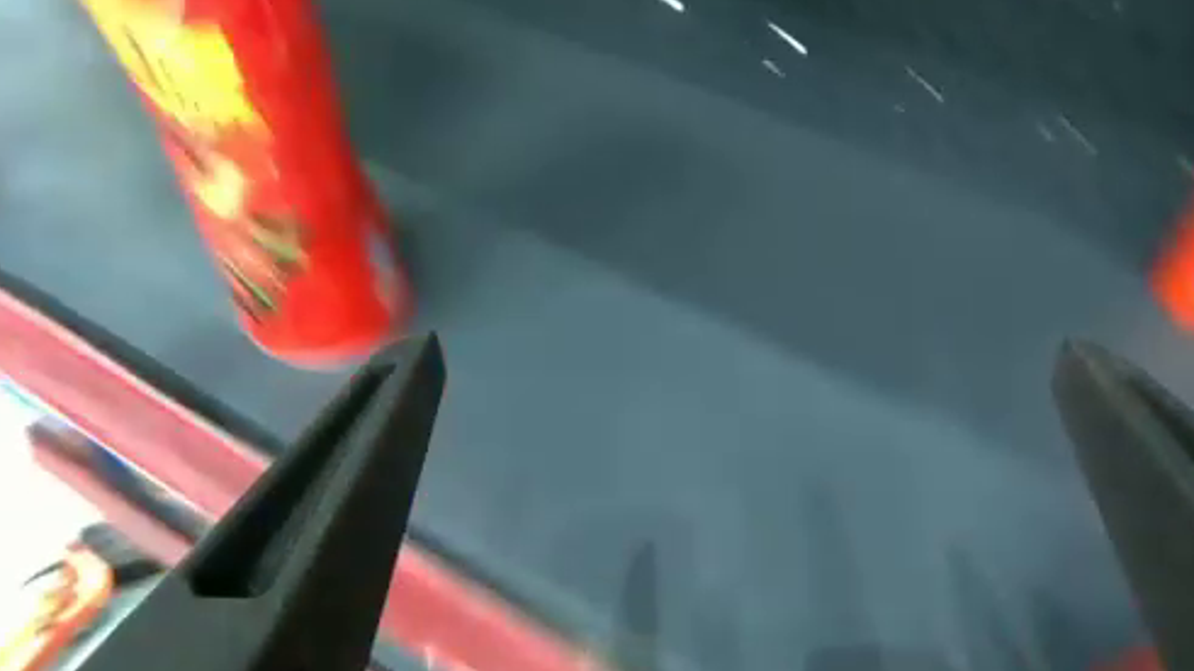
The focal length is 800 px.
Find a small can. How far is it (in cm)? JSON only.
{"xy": [200, 8], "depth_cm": 21.9}
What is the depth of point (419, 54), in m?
0.453
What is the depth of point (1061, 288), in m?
0.358
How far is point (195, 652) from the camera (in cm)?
7.4
